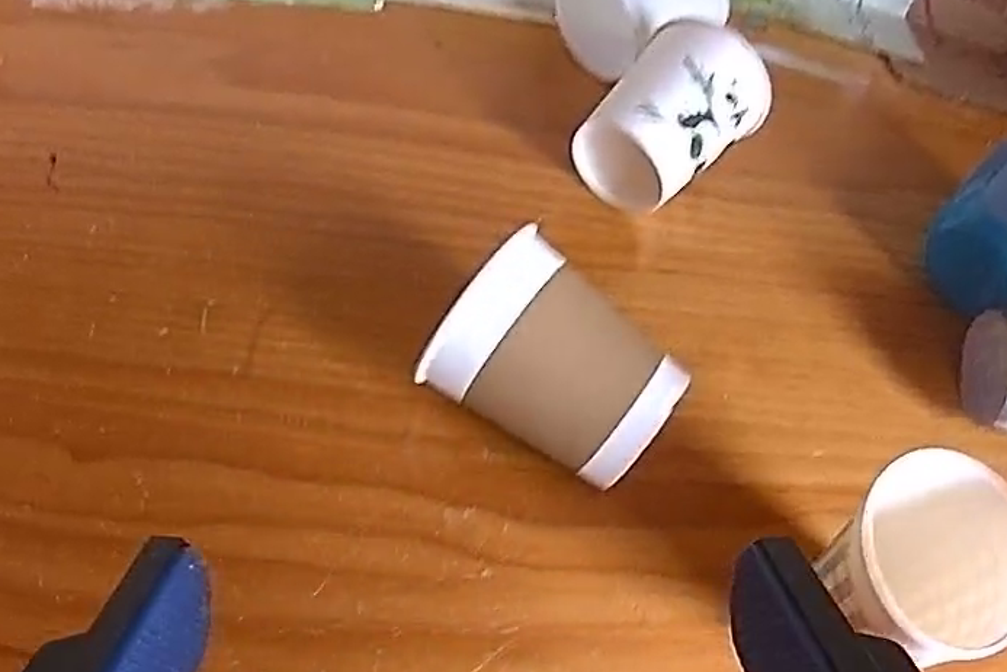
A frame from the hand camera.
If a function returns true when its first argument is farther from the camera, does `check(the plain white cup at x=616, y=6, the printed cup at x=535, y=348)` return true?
yes
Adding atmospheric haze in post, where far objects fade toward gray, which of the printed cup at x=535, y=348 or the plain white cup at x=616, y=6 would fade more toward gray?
the plain white cup
